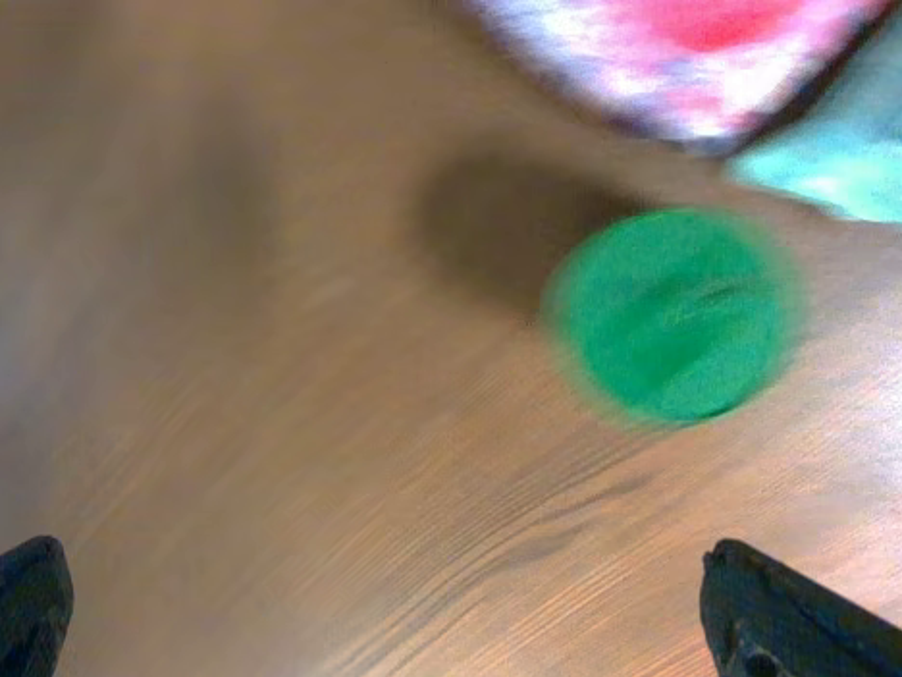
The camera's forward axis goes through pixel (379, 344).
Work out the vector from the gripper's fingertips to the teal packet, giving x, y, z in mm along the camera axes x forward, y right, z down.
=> (97, 158, -93)
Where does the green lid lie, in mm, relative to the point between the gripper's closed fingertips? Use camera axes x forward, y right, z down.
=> (88, 85, -48)
